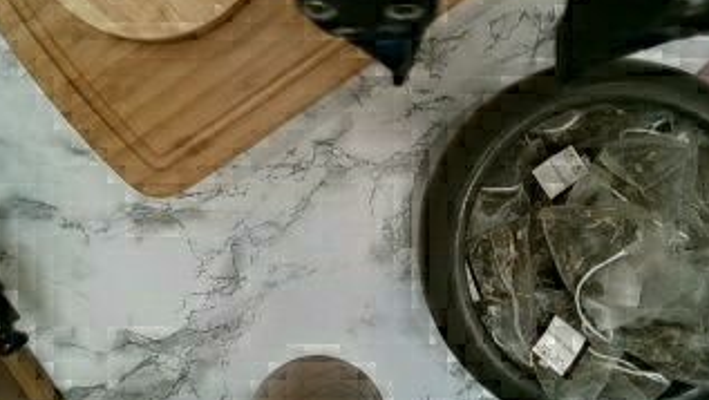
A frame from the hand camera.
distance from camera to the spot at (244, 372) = 44.5 centimeters
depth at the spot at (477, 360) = 29.8 centimeters
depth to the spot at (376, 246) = 43.5 centimeters
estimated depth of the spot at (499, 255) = 28.7 centimeters
